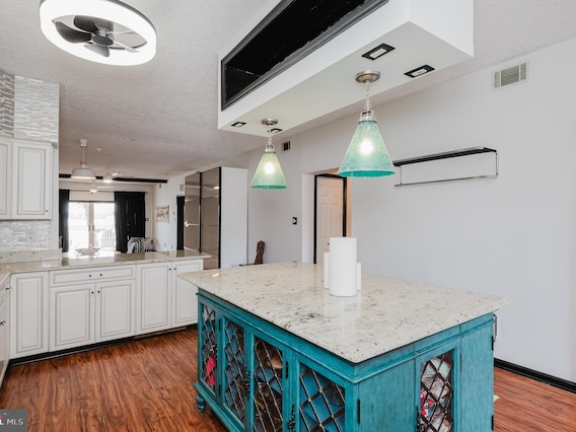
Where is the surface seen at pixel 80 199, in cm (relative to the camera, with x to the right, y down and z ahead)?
(-660, -53, 1048)

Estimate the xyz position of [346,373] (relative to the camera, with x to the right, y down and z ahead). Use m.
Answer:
(0.20, 0.53, 1.12)

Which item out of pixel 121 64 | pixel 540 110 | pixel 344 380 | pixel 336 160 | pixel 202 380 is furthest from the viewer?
pixel 336 160

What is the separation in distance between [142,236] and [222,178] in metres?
7.00

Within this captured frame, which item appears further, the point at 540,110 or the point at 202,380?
the point at 540,110

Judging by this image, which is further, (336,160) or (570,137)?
(336,160)

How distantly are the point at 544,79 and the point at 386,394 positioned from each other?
2.71m

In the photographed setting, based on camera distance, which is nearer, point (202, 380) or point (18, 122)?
point (202, 380)

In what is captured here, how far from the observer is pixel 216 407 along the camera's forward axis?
1.97 m

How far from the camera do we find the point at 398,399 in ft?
4.01

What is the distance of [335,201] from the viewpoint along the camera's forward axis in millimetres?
5461

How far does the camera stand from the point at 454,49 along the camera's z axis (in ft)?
4.50

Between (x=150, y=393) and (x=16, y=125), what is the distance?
2.57m

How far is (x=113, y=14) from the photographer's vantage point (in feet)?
4.61

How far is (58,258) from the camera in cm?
328

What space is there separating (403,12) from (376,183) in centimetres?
280

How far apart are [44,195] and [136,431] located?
7.37 ft

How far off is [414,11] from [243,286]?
1565mm

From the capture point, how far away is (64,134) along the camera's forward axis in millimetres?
4769

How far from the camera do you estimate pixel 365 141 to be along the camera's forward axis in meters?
1.64

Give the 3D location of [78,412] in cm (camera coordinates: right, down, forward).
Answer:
(-139, 130, 218)

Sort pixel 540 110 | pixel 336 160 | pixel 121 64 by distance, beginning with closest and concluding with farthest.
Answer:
pixel 121 64 → pixel 540 110 → pixel 336 160

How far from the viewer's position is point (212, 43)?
92.3 inches
